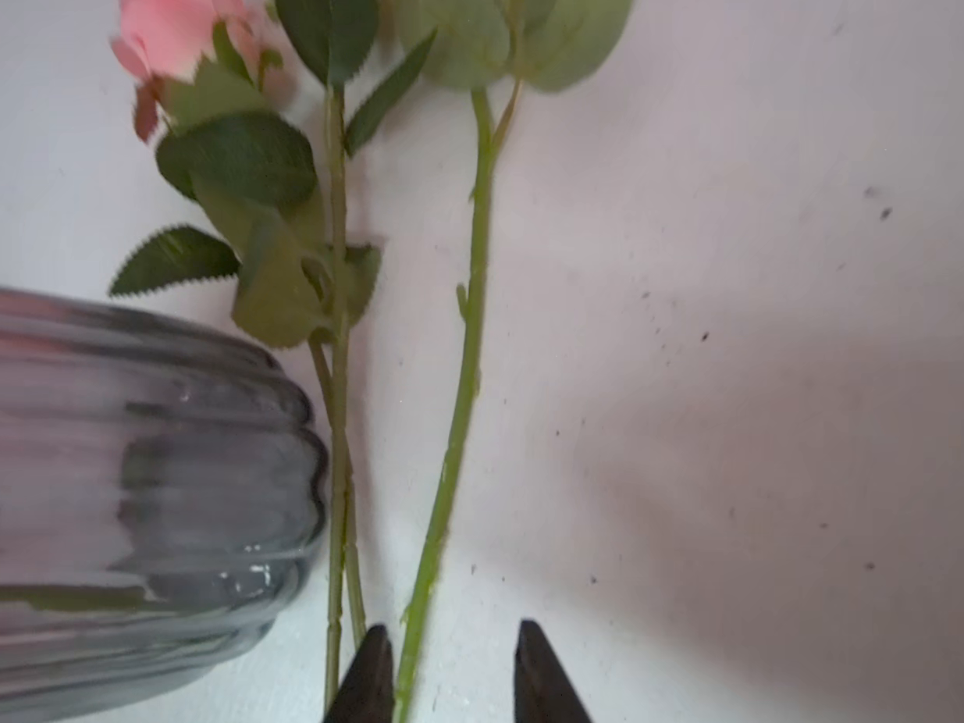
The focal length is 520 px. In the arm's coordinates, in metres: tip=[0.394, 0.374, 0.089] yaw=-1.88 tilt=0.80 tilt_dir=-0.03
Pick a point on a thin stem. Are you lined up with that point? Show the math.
Thin stem: at (471, 304)
Going straight down, the gripper lands at: (500, 598)
Offset right in the picture ≈ -0.006 m
Offset up in the picture ≈ 0.087 m
Picture right, in the arm's axes = (cos(yaw), sin(yaw)) = (cos(-1.88), sin(-1.88)) = (-0.304, -0.953)
Picture up, in the arm's axes = (-sin(yaw), cos(yaw)) = (0.953, -0.304)
Move = offset right × picture right + offset up × picture up = -0.006 × (-0.304, -0.953) + 0.087 × (0.953, -0.304) = (0.085, -0.021) m
New position = tip + move = (0.394, 0.374) + (0.085, -0.021) = (0.479, 0.353) m
Length of the move = √(0.085² + (-0.021)²) = 0.088 m
Lined up (within 0.02 m)? 0.088 ≥ 0.02, so no
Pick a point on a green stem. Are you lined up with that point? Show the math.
Green stem: at (320, 356)
Going straight down, the gripper lands at: (500, 598)
Offset right in the picture ≈ -0.061 m
Offset up in the picture ≈ 0.074 m
Picture right, in the arm's axes = (cos(yaw), sin(yaw)) = (cos(-1.88), sin(-1.88)) = (-0.304, -0.953)
Picture up, in the arm's axes = (-sin(yaw), cos(yaw)) = (0.953, -0.304)
Move = offset right × picture right + offset up × picture up = -0.061 × (-0.304, -0.953) + 0.074 × (0.953, -0.304) = (0.089, 0.036) m
New position = tip + move = (0.394, 0.374) + (0.089, 0.036) = (0.483, 0.410) m
Length of the move = √(0.089² + 0.036²) = 0.096 m
Lined up (within 0.02 m)? 0.096 ≥ 0.02, so no
